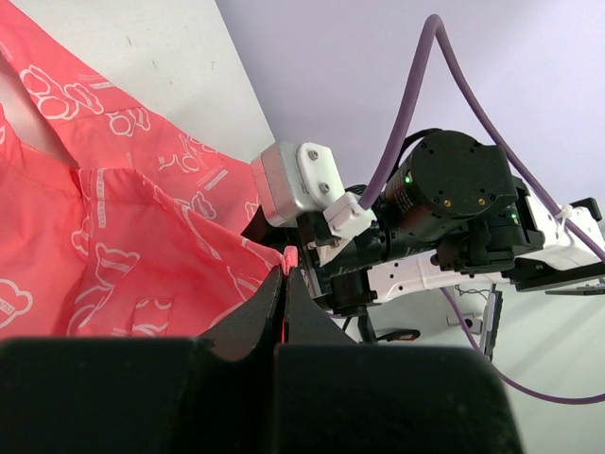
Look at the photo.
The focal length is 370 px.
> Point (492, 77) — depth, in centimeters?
64.9
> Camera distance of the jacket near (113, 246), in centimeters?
27.3
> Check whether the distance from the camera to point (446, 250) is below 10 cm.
no
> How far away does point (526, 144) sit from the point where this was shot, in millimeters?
725
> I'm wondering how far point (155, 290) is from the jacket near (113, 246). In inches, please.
1.8
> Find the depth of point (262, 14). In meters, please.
0.626
